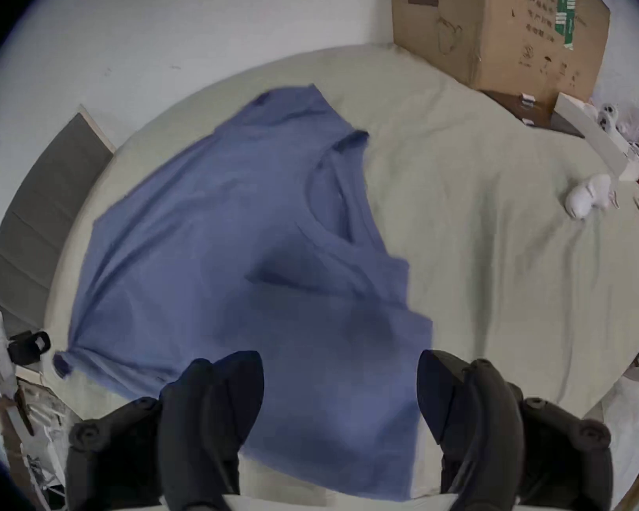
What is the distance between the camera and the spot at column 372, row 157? Approximately 25.9 cm.
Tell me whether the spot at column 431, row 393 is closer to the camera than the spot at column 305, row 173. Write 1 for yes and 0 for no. 1
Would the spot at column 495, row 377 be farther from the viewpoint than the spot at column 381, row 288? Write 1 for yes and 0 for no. 0
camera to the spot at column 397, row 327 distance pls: Approximately 16.7 cm.
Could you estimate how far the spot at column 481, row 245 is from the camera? Approximately 17.9 cm.
